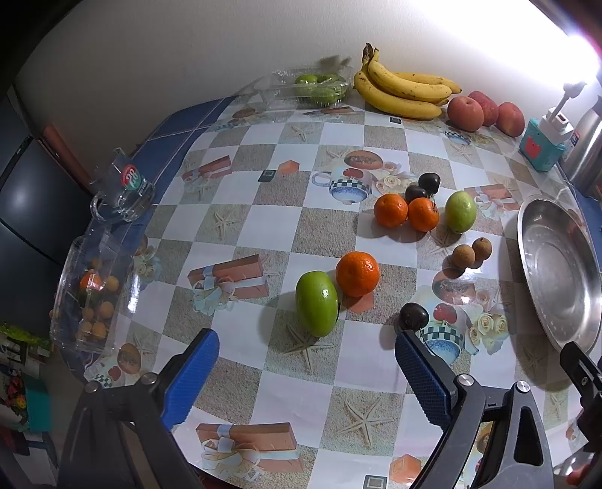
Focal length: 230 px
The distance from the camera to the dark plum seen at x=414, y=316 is 17.6 centimeters.
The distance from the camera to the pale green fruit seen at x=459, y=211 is 19.9 centimeters.
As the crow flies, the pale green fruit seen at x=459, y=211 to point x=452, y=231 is 3.2 centimeters.
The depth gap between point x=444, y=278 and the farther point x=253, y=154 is 11.8 centimeters.
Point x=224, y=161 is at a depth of 32.7 centimeters.
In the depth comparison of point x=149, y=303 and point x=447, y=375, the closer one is point x=447, y=375.
